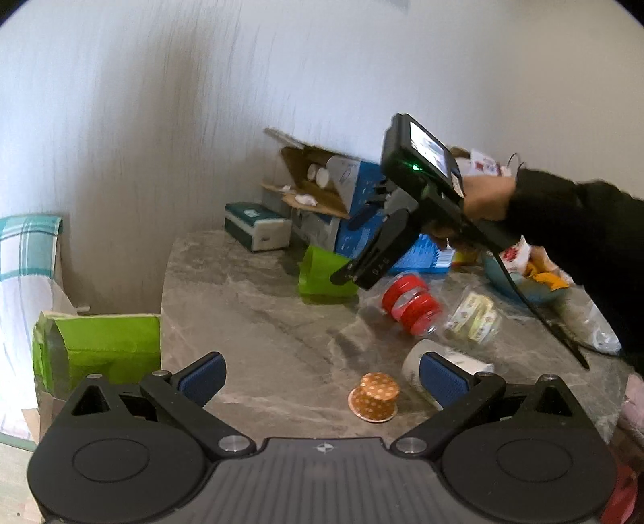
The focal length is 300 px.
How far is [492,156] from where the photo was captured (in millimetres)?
919

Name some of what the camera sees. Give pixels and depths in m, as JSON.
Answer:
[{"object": "marble table", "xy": [258, 323], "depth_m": 0.370}, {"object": "orange dotted capsule", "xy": [374, 397], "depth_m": 0.253}]

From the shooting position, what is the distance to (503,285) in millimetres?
577

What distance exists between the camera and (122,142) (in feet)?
1.54

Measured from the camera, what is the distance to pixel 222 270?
0.48m

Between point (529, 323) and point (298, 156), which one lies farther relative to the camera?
point (298, 156)

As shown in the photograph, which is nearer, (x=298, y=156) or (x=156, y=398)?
(x=156, y=398)

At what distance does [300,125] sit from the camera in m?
0.62

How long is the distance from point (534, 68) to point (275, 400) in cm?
137.4

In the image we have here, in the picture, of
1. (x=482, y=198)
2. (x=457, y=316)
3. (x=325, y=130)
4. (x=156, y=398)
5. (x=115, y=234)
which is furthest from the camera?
(x=325, y=130)

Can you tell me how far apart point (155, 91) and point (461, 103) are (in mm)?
868

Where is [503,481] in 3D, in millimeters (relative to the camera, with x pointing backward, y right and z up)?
(-41, 35, -38)

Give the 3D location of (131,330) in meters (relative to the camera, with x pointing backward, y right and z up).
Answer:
(-0.352, -0.263, -0.064)

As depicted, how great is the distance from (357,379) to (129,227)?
577mm

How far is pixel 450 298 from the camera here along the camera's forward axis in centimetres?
54.3

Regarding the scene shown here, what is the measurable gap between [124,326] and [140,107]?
442mm

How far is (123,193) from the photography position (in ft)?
1.71

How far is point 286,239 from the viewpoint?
592 millimetres
